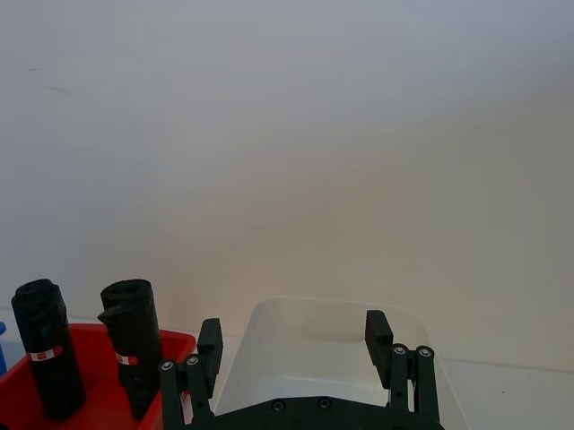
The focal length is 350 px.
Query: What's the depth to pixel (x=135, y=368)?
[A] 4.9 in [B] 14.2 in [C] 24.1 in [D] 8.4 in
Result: B
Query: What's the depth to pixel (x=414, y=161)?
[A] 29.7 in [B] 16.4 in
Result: B
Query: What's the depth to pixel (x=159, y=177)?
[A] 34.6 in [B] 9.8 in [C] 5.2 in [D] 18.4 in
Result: D
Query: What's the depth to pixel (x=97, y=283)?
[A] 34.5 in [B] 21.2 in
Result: B
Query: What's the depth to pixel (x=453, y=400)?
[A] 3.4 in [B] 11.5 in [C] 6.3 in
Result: B
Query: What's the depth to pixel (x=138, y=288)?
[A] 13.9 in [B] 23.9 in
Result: A
